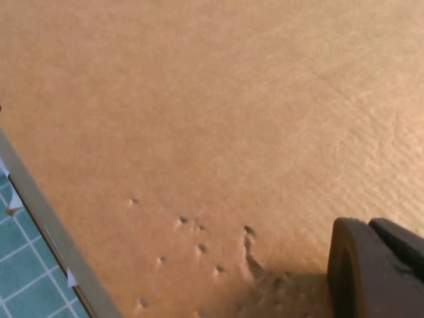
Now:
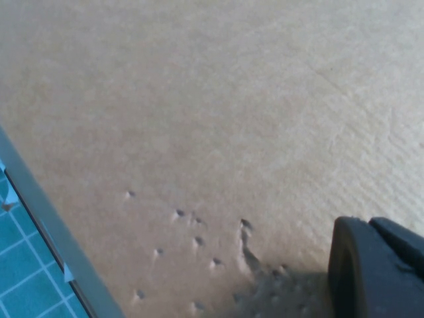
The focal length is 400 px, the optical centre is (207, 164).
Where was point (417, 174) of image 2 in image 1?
[422, 180]
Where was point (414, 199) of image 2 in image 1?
[418, 204]
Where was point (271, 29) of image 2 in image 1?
[273, 34]
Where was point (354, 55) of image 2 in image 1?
[357, 60]
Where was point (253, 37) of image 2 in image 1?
[256, 43]
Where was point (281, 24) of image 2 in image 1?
[284, 30]
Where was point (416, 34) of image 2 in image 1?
[419, 38]
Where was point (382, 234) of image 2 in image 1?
on the gripper
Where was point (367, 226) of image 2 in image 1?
on the gripper
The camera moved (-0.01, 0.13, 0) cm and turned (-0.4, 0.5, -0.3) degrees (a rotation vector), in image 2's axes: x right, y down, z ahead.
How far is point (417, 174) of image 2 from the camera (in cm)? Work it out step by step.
Match in image 1: (422, 180)
Lens distortion: small
With the camera's turn undone = (422, 180) rotated by (0.4, -0.5, 0.3) degrees = (417, 178)
Shift in y = 178 - 174 = 4 px, too small to triangulate
Depth by eye: about 13.9 cm
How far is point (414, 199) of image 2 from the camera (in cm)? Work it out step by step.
Match in image 1: (418, 204)
Lens distortion: small
With the camera's turn undone = (418, 204) rotated by (0.4, -0.5, 0.3) degrees = (413, 202)
Shift in y = 202 - 199 = 3 px, too small to triangulate
Depth by eye: about 13.3 cm
